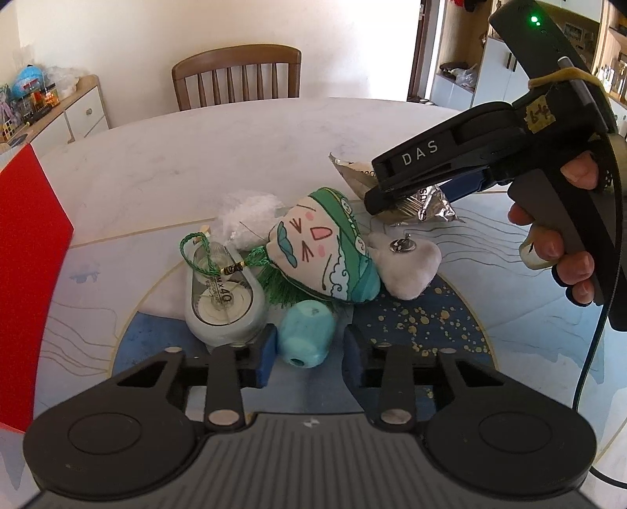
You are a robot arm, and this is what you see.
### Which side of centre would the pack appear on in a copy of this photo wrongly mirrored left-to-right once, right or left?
left

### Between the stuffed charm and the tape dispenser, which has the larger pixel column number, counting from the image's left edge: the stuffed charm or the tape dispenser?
the stuffed charm

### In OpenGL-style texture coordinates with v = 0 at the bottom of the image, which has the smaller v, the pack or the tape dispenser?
the tape dispenser

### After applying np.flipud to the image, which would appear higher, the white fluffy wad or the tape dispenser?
the tape dispenser

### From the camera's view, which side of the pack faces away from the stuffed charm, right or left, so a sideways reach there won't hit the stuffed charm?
right

